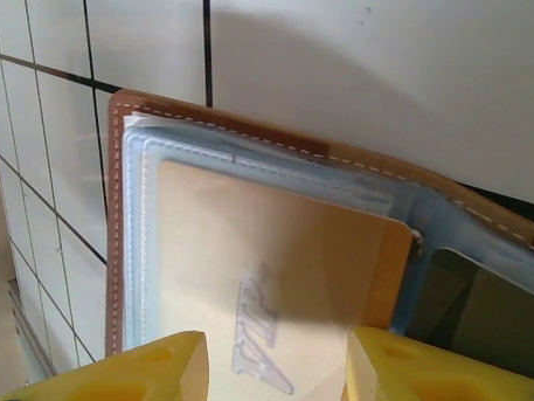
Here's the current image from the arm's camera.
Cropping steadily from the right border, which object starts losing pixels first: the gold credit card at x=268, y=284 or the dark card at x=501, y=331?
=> The dark card
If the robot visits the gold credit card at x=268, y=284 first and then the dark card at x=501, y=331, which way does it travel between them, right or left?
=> Right
